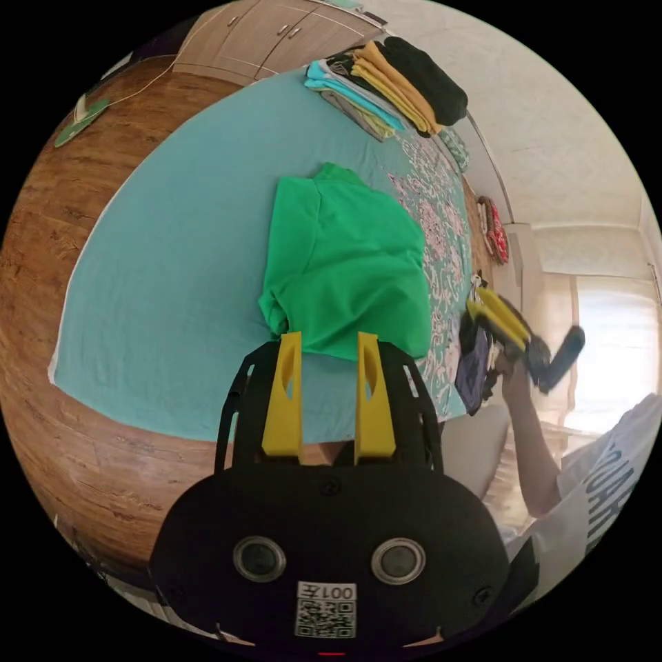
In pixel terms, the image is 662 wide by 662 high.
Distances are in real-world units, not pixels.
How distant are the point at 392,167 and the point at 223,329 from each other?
58.2cm

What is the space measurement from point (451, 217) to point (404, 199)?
455 millimetres

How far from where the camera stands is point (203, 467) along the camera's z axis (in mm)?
536

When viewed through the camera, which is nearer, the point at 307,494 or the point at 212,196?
the point at 307,494

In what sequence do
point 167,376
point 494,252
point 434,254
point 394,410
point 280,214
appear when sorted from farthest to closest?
point 494,252, point 434,254, point 280,214, point 167,376, point 394,410

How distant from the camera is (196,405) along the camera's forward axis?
168 mm

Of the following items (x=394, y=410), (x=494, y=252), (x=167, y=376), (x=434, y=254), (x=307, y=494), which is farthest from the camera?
(x=494, y=252)

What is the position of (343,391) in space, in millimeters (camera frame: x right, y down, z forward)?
(15, 81, 284)

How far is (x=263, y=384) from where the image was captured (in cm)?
8.4

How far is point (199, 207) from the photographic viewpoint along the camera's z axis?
6.36 inches

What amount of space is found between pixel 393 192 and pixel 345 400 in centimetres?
49.3

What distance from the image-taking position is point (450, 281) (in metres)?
0.605

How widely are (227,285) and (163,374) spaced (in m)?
0.117

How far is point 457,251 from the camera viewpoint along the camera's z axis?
2.252 feet

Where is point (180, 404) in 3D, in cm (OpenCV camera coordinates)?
(-15.9, 6.9, 15.7)

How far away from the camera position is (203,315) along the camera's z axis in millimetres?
175

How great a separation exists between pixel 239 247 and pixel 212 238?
34 millimetres

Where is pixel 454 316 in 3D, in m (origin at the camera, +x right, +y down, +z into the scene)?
(0.433, -0.073, 0.620)

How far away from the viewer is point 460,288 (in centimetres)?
68.1

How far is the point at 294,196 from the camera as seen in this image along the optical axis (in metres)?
0.221

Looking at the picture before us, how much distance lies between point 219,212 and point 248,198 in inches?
1.73

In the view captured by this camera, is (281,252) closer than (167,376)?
No

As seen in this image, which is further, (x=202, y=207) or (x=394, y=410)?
(x=202, y=207)
